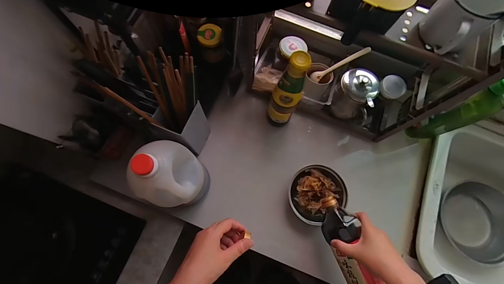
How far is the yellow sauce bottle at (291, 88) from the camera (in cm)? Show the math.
Edges: (308, 52), (271, 123)
Actual span parallel to the image plane ≈ 18.3 cm
Span in the image = √((308 - 271)² + (123 - 52)²) = 80 px
Focal length ≈ 230 px
Depth = focal length · actual span / span in the image = 230 · 18.3 / 80 = 52.6 cm
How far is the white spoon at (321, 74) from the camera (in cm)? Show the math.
Edges: (311, 80), (369, 46)
Actual span parallel to the image plane ≈ 17.1 cm
Span in the image = √((369 - 311)² + (80 - 46)²) = 67 px
Depth = focal length · actual span / span in the image = 230 · 17.1 / 67 = 58.7 cm
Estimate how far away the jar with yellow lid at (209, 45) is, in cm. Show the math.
Edges: (207, 23), (215, 63)
Actual span parallel to the image plane ≈ 10.9 cm
Span in the image = √((215 - 207)² + (63 - 23)²) = 41 px
Depth = focal length · actual span / span in the image = 230 · 10.9 / 41 = 61.1 cm
